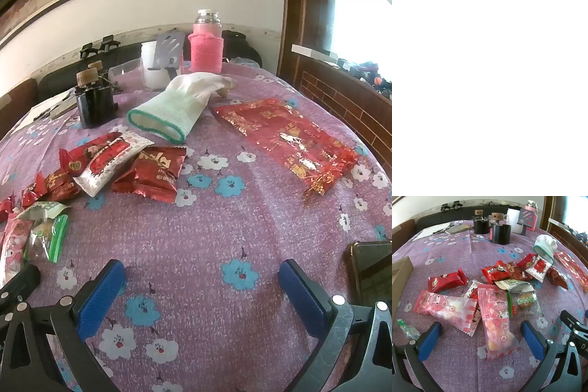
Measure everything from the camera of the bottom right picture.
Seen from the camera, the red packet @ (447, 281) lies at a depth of 13.0 cm.
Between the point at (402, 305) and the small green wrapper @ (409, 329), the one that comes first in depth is the small green wrapper @ (409, 329).
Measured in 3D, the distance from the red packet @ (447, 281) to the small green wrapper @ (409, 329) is 9.4 cm.
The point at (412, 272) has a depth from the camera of 16.1 cm.
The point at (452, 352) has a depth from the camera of 8.7 cm.
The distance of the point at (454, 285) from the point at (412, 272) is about 13.5 cm.
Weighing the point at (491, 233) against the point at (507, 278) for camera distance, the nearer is the point at (507, 278).
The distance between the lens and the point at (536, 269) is 15.8 cm.
